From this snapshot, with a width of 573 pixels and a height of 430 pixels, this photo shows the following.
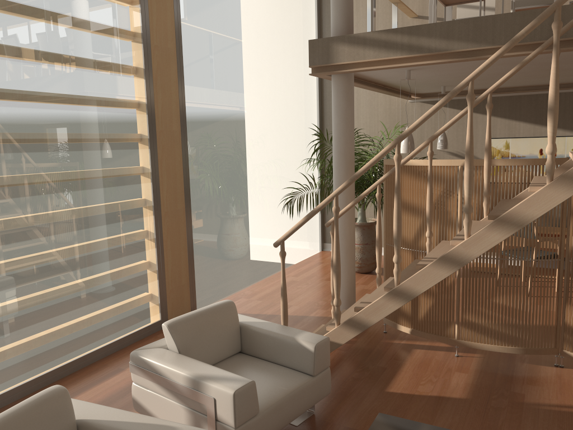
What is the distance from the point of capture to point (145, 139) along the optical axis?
183 inches

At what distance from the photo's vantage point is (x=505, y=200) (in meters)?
3.59

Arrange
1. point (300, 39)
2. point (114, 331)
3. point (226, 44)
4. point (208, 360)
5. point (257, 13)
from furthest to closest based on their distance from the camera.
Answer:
point (300, 39) > point (257, 13) > point (226, 44) > point (114, 331) > point (208, 360)

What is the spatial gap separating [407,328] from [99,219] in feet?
9.34

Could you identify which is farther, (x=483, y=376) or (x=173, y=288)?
(x=173, y=288)

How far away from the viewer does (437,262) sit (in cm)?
303

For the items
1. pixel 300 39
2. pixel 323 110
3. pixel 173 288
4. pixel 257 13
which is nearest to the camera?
pixel 173 288

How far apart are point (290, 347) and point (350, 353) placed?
4.21ft

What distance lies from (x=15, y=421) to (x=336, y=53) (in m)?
3.51

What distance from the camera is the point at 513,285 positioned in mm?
3889

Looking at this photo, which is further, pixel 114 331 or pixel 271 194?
pixel 271 194

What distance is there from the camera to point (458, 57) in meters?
3.86

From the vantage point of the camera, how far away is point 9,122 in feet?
11.5

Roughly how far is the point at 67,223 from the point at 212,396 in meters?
2.11

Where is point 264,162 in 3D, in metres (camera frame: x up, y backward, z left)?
(0.71, -6.62, 0.29)

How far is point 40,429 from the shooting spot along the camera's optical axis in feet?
6.85

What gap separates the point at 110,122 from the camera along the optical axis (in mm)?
4283

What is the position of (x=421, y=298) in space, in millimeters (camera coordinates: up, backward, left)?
(-718, -4290, -1168)

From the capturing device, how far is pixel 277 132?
6.89m

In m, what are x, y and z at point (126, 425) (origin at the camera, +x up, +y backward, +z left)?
(-0.94, -2.21, 0.71)

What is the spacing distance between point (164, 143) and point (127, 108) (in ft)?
1.79

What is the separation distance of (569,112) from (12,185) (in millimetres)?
6476

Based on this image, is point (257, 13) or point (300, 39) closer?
point (257, 13)
